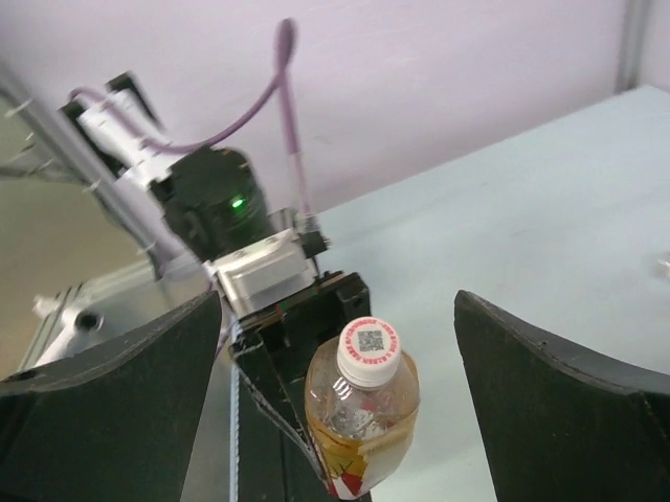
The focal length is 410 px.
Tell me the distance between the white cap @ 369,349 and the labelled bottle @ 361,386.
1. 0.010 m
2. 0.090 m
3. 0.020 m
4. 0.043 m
3
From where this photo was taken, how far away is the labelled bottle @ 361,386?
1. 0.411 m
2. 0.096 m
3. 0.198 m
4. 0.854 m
3
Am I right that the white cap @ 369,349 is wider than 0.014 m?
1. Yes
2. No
1
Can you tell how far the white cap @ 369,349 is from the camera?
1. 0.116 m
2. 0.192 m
2
